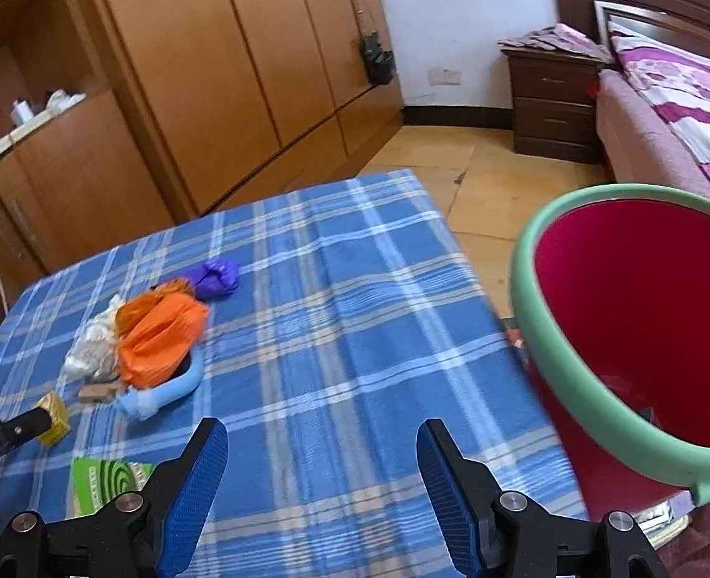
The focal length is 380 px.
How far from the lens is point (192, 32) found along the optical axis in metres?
0.750

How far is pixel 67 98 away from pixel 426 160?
148.9 cm

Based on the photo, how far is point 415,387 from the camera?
20.4cm

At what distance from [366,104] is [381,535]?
1.788 metres

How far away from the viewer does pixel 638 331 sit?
323mm

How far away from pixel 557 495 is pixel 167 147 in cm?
93.6

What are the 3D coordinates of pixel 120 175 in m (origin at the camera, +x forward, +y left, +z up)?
(0.750, 0.536, 0.278)

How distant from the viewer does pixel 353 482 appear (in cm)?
16.9

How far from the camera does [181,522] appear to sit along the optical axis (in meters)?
0.069

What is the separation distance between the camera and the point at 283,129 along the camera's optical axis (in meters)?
1.152

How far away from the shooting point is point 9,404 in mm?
248

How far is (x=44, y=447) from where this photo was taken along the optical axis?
207 millimetres

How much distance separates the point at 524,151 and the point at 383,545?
185.0cm

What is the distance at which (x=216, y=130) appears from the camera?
90.5cm

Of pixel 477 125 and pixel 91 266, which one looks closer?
pixel 91 266

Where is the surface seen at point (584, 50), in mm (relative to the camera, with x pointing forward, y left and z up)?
(1211, -1006, 1052)

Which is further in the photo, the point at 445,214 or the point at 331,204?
the point at 445,214

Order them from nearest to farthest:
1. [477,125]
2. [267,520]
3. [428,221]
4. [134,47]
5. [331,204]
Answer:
[267,520], [428,221], [331,204], [134,47], [477,125]

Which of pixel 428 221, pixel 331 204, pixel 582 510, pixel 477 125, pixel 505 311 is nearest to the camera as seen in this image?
pixel 582 510

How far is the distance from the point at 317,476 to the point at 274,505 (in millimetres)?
26

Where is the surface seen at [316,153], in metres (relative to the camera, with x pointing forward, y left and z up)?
(1.344, 0.134, 0.495)

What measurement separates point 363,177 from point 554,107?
150.1 cm

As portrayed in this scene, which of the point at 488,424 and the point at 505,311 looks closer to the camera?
the point at 488,424
